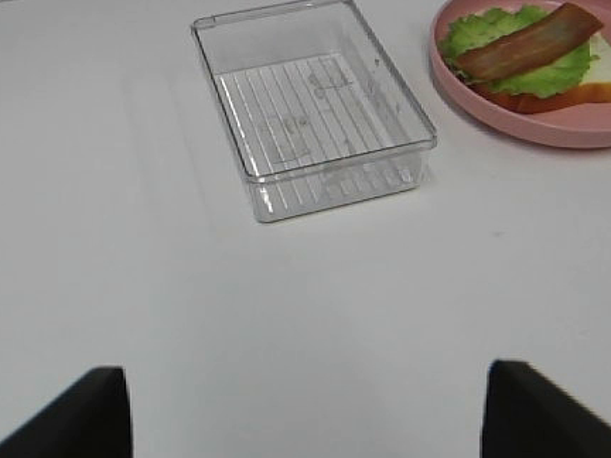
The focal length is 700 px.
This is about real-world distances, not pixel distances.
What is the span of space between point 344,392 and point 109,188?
0.749 feet

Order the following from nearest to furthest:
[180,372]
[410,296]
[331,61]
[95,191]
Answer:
[180,372]
[410,296]
[95,191]
[331,61]

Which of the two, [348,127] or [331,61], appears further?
[331,61]

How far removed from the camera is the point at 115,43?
0.616 m

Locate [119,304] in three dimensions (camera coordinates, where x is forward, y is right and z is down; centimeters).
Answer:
(43.5, -11.6, 4.7)

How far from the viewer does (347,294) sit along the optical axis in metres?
0.440

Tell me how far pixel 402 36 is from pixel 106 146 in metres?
0.277

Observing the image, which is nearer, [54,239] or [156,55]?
[54,239]

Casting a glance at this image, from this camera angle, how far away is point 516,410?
104 millimetres

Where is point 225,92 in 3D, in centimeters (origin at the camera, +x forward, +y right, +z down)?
(57.4, -6.6, -11.2)

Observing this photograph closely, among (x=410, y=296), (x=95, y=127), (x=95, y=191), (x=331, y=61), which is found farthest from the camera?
(x=331, y=61)

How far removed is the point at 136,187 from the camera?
0.501 m

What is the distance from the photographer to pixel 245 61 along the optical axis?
588 millimetres

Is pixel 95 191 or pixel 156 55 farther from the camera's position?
pixel 156 55

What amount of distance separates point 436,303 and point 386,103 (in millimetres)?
174

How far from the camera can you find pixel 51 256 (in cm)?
45.9

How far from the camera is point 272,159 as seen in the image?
0.520m

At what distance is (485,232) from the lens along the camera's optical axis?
18.62 inches

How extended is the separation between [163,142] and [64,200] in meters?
0.086

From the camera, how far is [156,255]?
0.460 metres

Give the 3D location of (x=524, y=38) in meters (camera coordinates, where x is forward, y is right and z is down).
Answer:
(0.551, 0.171, -0.149)

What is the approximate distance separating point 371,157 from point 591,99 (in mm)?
207

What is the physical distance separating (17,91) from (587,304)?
45.9 cm
